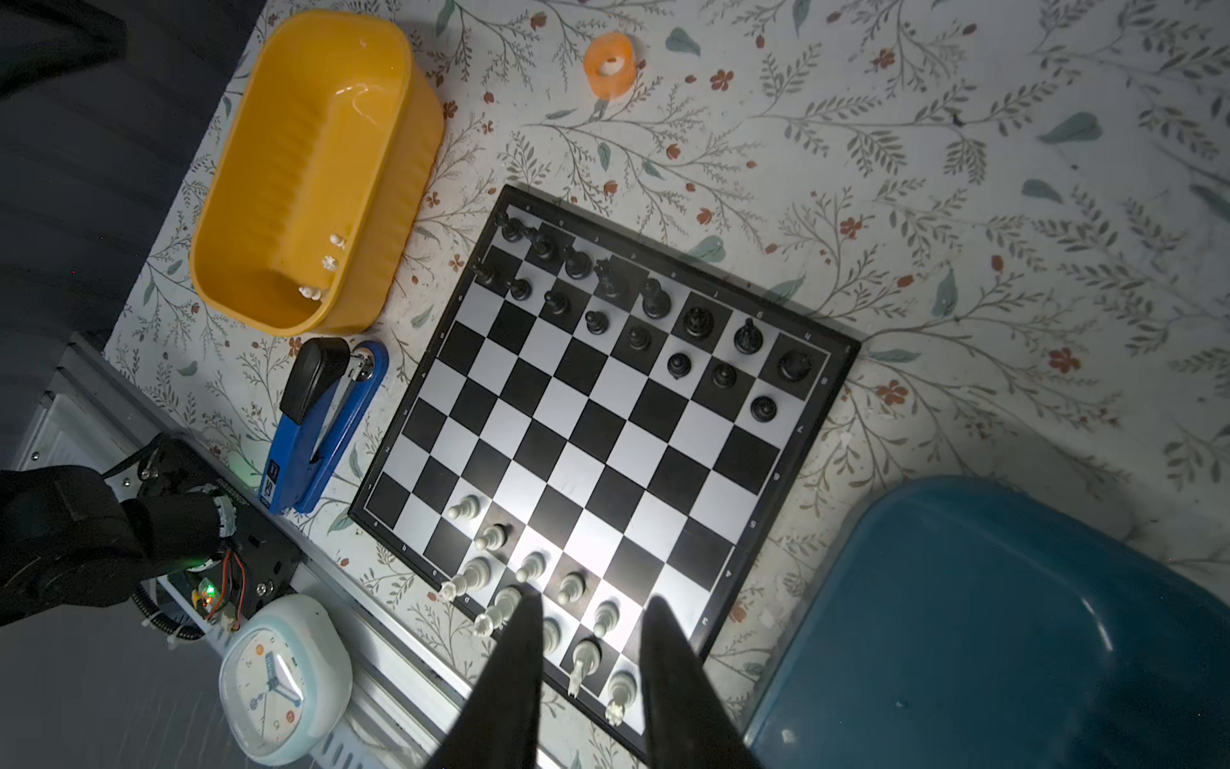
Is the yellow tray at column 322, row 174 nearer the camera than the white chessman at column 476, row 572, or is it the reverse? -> The white chessman
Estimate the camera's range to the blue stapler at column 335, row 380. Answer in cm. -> 33.8 cm
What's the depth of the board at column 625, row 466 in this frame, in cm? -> 29.6 cm
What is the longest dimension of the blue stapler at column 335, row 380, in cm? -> 14.0 cm
